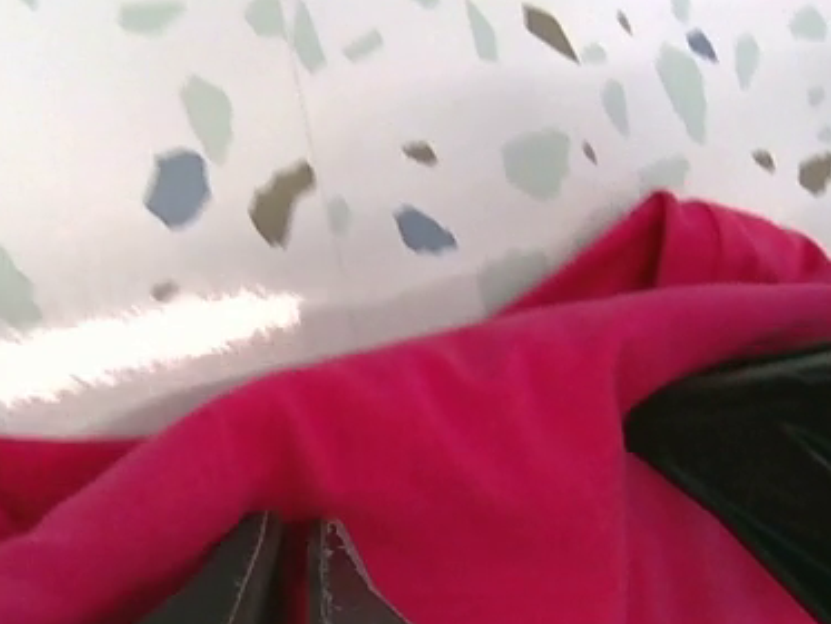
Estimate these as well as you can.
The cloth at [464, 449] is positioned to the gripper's right.
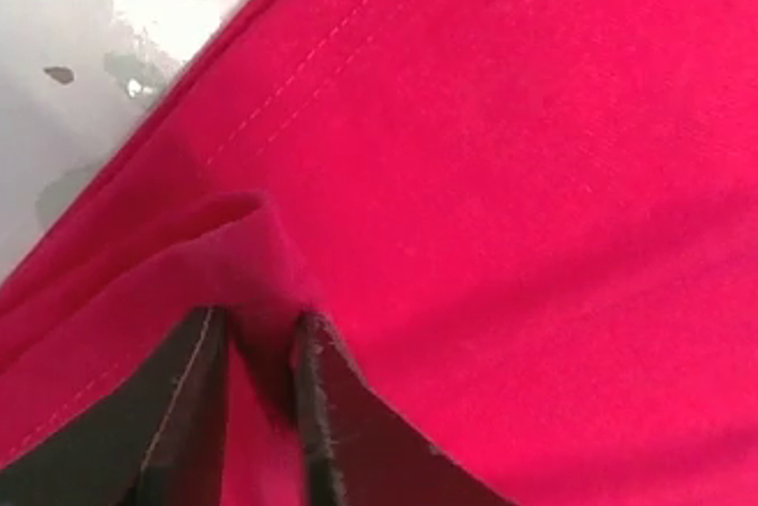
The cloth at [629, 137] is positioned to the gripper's right.
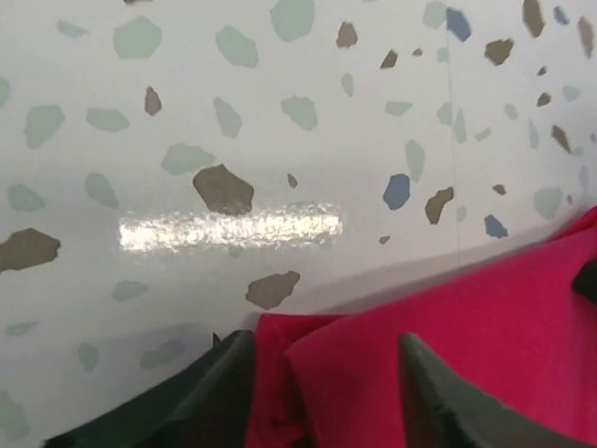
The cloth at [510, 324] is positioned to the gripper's right.
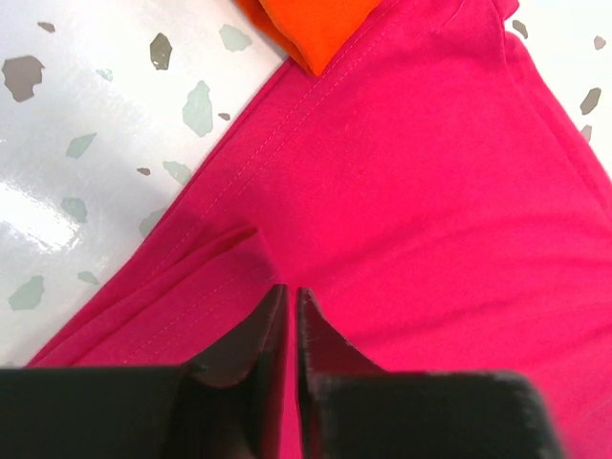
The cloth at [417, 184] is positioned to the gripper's right.
